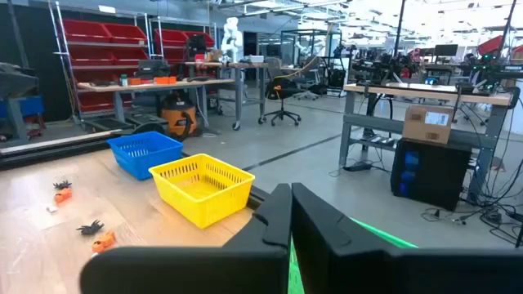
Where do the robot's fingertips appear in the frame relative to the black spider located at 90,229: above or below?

The robot's fingertips appear above the black spider located at 90,229 in the frame.

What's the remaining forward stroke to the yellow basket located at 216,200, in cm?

About 23.3 centimeters.

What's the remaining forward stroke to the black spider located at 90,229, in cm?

About 17.9 centimeters.

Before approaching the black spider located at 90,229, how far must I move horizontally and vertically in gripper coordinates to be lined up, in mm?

To center the black spider located at 90,229 on the tool axis, the gripper moves 231 millimeters to the left and 158 millimeters down.

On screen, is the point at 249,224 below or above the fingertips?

In the shot, the point at 249,224 is below the fingertips.

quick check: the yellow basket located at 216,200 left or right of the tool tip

My answer: left.

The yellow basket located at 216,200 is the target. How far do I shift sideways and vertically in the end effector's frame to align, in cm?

Move 7.8 centimeters to the left and 14.7 centimeters down.

